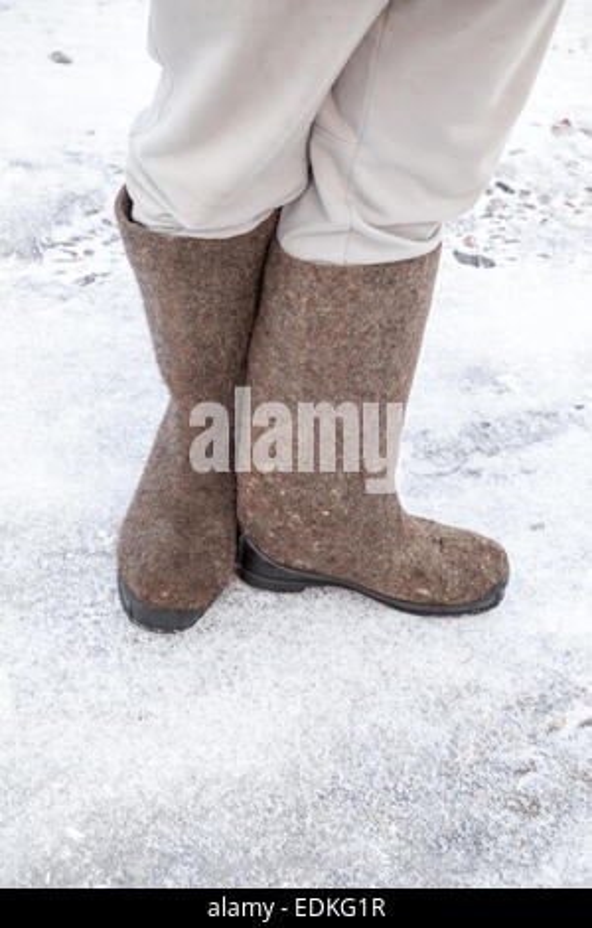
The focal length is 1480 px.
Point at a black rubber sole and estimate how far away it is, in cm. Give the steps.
Pixel: (304, 579)
Endpoints: (237, 565), (498, 605)
Size in pixels = √((498 - 237)² + (605 - 565)²) = 264 px
Actual size ≈ 28.6 cm
Depth = focal length × actual size / size in pixels = 1480 × 28.6 / 264 = 160.3 cm
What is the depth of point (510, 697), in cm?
152.9
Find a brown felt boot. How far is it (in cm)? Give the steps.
Pixel: (192, 376)
Endpoints: (168, 628), (200, 241)
Size in pixels = √((200 - 168)² + (628 - 241)²) = 388 px
Actual size ≈ 39.6 cm
Depth = focal length × actual size / size in pixels = 1480 × 39.6 / 388 = 151.1 cm
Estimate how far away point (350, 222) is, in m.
1.324
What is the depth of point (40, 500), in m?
1.704
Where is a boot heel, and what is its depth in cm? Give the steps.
Pixel: (265, 571)
Endpoints: (239, 553), (300, 591)
Size in pixels = √((300 - 239)² + (591 - 553)²) = 72 px
Actual size ≈ 7.8 cm
Depth = focal length × actual size / size in pixels = 1480 × 7.8 / 72 = 160.3 cm
